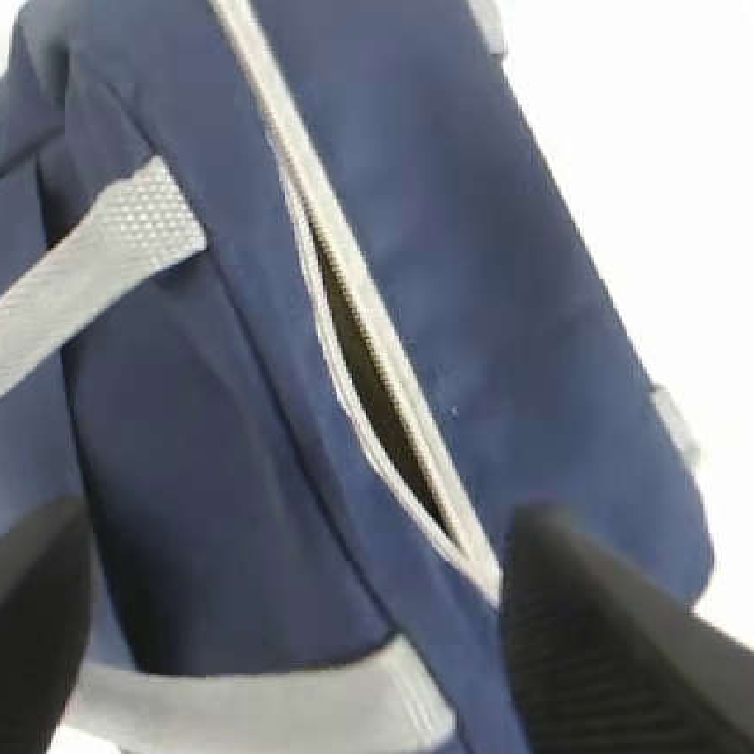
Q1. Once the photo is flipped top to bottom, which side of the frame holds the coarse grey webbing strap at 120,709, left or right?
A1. left

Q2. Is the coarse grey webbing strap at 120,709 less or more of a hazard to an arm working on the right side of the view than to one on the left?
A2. less

